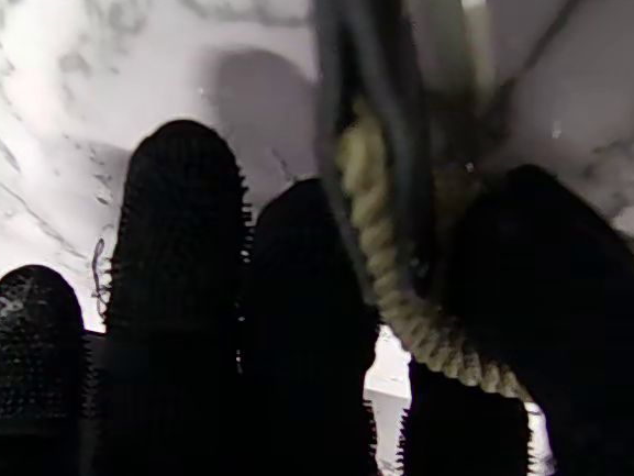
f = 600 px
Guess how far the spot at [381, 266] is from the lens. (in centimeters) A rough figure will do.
9
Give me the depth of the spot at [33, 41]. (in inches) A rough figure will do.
4
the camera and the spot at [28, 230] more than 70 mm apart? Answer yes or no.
Yes
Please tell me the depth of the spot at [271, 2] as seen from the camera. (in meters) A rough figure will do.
0.08
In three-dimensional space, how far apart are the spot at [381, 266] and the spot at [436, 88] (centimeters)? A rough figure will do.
3
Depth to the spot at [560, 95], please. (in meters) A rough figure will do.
0.09
